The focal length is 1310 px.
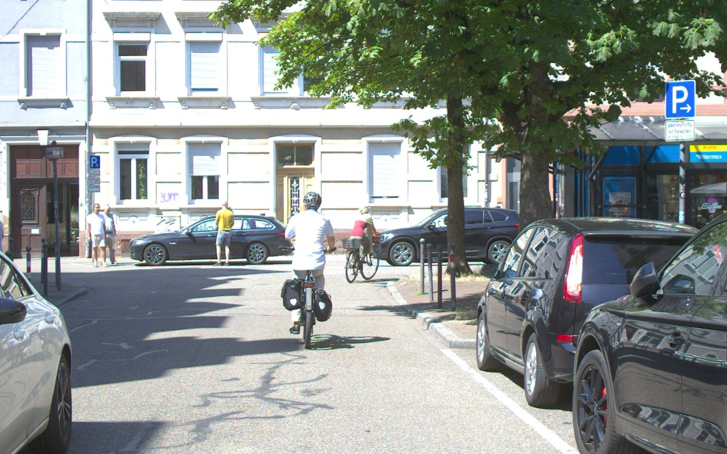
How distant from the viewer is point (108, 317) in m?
20.4

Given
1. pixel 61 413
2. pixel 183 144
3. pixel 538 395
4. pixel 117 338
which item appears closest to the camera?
pixel 61 413

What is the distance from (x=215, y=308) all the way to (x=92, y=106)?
75.0ft

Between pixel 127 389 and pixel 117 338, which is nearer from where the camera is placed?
pixel 127 389

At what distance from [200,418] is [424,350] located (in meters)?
5.85

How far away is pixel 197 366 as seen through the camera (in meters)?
13.7

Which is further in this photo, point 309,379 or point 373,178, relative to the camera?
point 373,178

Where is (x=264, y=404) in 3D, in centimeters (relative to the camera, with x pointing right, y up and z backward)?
(-83, -147, -1089)

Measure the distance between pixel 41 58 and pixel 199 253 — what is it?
385 inches

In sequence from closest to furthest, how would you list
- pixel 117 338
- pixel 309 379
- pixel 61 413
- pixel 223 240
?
pixel 61 413, pixel 309 379, pixel 117 338, pixel 223 240

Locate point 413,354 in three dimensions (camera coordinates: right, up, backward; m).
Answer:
(0.57, -1.46, -15.03)

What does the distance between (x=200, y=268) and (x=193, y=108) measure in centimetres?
1031

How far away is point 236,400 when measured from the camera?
11065mm

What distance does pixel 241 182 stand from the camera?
143 ft

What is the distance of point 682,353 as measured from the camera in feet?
21.8

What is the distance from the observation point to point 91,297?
2531cm

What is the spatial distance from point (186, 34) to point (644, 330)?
1469 inches

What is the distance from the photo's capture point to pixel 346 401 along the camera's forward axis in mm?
10959

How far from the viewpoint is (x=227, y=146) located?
4362 cm

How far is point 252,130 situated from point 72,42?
21.7 ft

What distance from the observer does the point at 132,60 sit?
1708 inches

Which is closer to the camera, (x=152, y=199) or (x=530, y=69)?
(x=530, y=69)

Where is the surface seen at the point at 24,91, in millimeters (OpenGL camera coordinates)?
(-11191, 4431, -43026)
